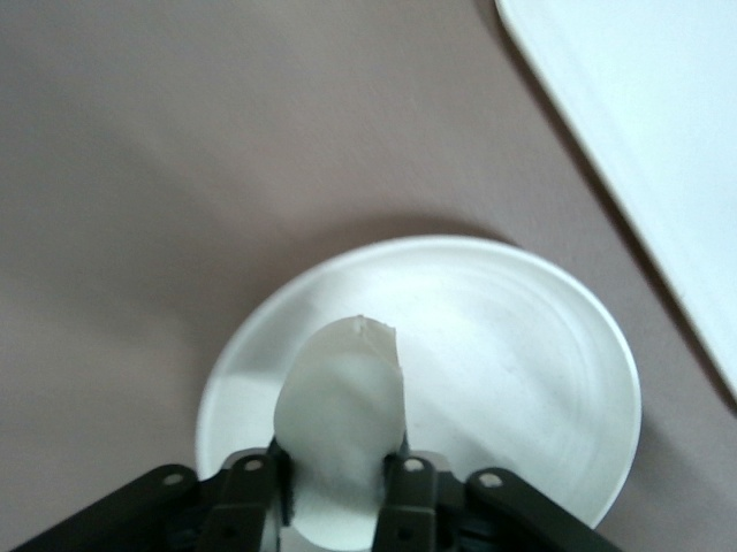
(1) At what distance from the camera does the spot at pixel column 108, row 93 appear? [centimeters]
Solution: around 16.5 cm
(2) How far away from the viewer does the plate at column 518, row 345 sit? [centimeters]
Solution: around 19.7 cm
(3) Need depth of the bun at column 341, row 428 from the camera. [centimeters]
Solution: around 12.0 cm
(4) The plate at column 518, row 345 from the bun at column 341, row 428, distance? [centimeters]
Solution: around 10.7 cm
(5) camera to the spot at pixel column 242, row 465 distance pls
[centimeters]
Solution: around 12.2 cm
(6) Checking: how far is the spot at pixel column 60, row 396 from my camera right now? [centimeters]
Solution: around 19.9 cm
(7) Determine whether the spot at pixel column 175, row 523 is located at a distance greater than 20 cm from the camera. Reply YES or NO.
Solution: NO
